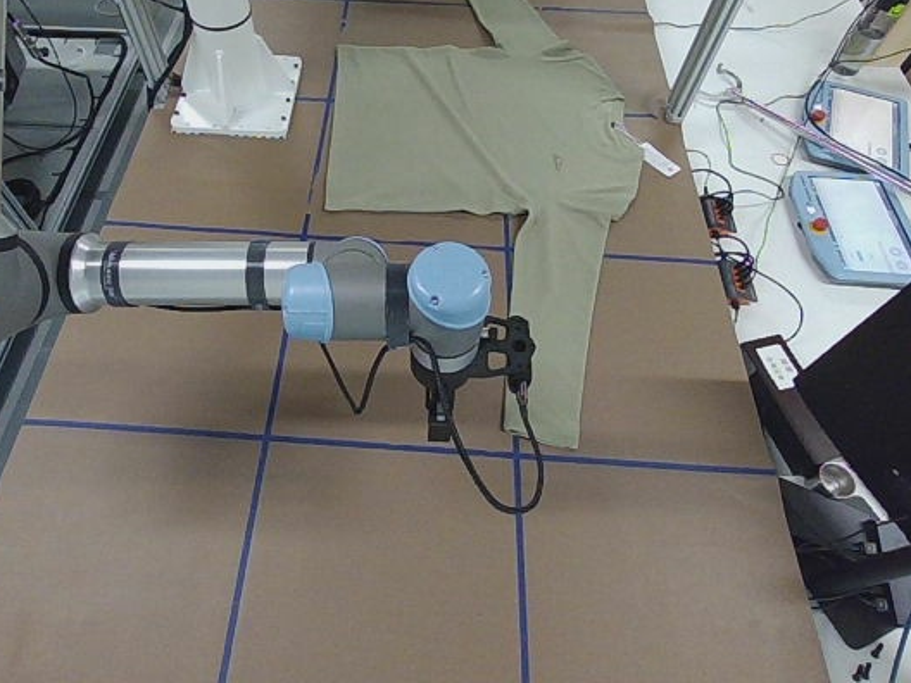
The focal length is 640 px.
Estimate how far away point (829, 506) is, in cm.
101.9
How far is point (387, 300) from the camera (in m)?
0.58
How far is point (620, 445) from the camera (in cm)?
101.5
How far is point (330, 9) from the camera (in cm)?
168.9
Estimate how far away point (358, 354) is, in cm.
110.5
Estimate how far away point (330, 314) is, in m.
0.58
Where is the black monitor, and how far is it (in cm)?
(861, 421), 90.2 cm
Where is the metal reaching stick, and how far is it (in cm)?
(763, 114), 160.5 cm
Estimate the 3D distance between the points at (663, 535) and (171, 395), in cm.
79.5
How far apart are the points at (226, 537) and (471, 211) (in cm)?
73.7
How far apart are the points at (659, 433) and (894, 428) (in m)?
0.30
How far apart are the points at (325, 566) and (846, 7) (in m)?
2.08
